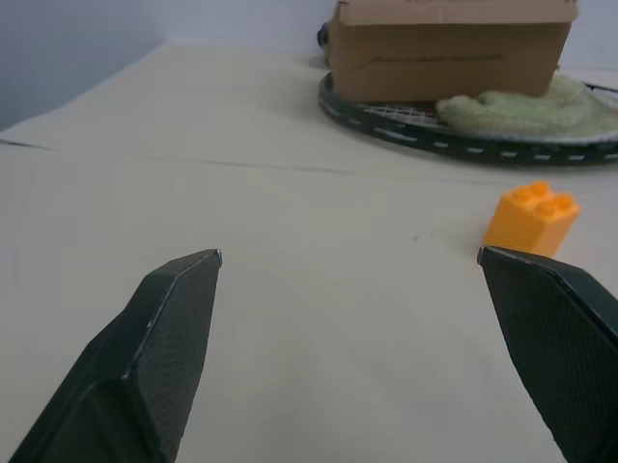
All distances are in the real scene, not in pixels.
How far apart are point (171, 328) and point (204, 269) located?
22 mm

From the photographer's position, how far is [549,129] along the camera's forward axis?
307 millimetres

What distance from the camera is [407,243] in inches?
8.79

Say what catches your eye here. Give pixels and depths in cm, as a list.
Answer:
- orange-yellow cube [531,220]: 20.6 cm

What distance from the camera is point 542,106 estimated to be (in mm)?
350

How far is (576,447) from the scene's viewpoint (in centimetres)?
6.4

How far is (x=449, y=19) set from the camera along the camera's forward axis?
33.0cm

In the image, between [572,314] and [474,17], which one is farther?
[474,17]

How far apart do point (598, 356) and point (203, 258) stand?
7.8 centimetres

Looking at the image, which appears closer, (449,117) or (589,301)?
(589,301)

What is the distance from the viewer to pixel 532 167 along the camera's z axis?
0.327m

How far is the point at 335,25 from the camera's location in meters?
0.395

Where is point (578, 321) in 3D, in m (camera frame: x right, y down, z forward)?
(0.046, 0.015, 0.065)

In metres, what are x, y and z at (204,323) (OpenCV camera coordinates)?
(-0.024, 0.021, 0.086)

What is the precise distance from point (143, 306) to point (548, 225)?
0.671 feet

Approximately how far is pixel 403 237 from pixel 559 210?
0.084 metres

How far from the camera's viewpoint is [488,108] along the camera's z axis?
32.7 centimetres
